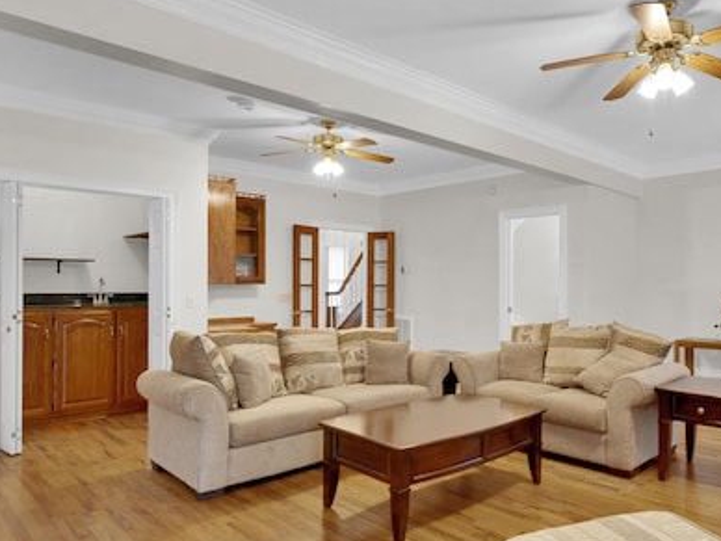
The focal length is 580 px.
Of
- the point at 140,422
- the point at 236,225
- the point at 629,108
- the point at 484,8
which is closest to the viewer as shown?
the point at 484,8

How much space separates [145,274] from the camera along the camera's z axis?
6948 millimetres

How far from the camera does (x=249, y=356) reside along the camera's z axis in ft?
13.2

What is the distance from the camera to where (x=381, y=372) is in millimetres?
4626

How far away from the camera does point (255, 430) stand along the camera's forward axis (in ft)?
11.9

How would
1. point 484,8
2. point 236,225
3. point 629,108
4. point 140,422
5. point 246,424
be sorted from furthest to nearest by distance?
1. point 236,225
2. point 140,422
3. point 629,108
4. point 246,424
5. point 484,8

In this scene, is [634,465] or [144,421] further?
[144,421]

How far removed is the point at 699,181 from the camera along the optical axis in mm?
5993

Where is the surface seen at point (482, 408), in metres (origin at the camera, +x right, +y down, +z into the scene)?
(0.78, 0.88, 3.60)

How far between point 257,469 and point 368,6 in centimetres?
273

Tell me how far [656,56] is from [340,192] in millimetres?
5387

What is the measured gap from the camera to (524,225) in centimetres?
821

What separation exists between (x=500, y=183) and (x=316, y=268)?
8.39 feet

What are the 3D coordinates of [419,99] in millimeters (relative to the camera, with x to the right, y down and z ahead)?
(410, -1145, 3977)

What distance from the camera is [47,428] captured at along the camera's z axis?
5.33 m

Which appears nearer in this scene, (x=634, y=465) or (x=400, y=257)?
(x=634, y=465)

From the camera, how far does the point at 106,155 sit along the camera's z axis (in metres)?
5.15

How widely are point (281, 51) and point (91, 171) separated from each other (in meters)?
2.45

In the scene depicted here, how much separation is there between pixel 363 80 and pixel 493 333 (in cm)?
410

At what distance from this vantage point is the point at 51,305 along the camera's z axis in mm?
6139

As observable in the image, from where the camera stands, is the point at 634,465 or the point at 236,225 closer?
the point at 634,465

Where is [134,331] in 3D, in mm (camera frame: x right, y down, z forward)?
(-2160, 611, 5990)

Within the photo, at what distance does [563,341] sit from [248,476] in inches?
97.2
